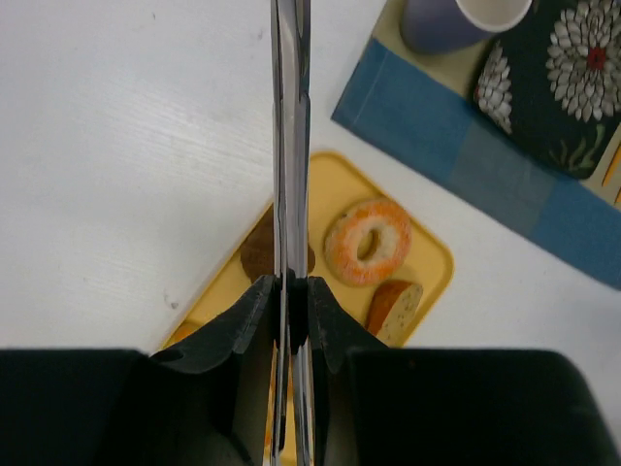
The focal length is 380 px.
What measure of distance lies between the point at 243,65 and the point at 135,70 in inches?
3.81

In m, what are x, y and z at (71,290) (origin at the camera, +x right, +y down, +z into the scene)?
(-0.220, 0.048, 0.352)

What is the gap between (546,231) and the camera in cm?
46.6

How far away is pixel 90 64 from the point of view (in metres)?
0.329

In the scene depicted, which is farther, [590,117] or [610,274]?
[610,274]

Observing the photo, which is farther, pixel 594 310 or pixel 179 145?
pixel 594 310

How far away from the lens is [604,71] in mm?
445

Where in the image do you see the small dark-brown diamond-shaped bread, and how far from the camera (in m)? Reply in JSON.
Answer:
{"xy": [256, 260], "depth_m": 0.362}

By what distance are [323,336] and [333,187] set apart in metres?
0.317

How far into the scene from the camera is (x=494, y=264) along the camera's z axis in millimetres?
457

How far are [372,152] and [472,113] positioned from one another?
126 mm

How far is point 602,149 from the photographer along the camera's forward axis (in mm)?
443

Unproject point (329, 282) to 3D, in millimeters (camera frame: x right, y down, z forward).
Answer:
(24, 47, 407)

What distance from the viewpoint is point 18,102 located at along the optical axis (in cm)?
32.1

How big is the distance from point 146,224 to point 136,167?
0.054m

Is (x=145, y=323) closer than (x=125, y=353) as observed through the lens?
No

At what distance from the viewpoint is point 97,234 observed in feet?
1.148

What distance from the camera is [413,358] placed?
0.033 metres
